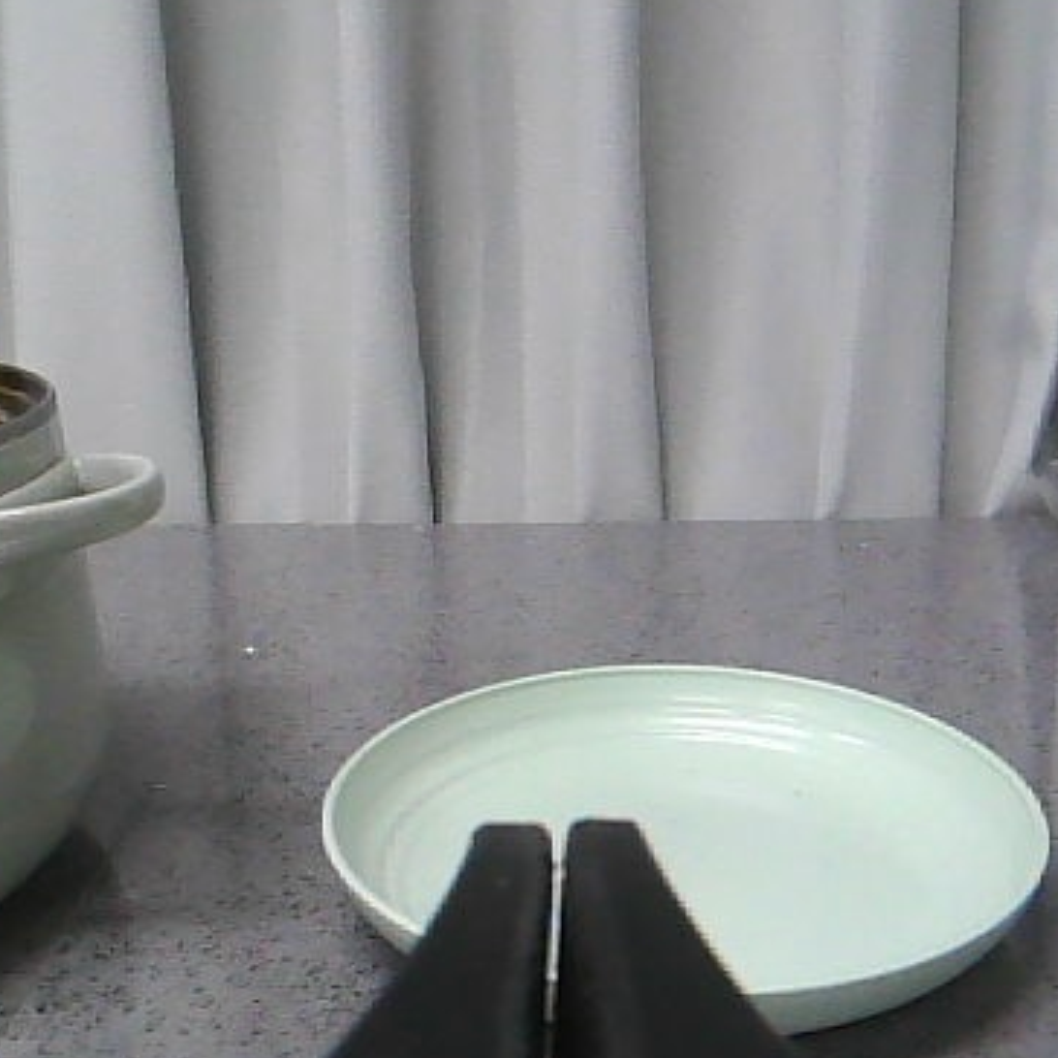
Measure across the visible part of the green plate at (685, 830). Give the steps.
Actual span ≈ 19.6 cm
Endpoints: (353, 757), (1025, 905)
Span in the image = sqrt((1025 - 353)^2 + (905 - 757)^2) = 688 px
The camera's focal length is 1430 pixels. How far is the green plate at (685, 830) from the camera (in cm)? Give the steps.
Distance from the camera = focal length * actual span / span in the image = 1430 * 19.6 / 688 = 40.7 cm
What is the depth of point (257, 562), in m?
0.736
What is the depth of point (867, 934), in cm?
37.3
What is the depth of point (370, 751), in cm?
43.8
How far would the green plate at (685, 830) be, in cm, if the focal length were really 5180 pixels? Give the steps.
Distance from the camera = focal length * actual span / span in the image = 5180 * 19.6 / 688 = 147.6 cm
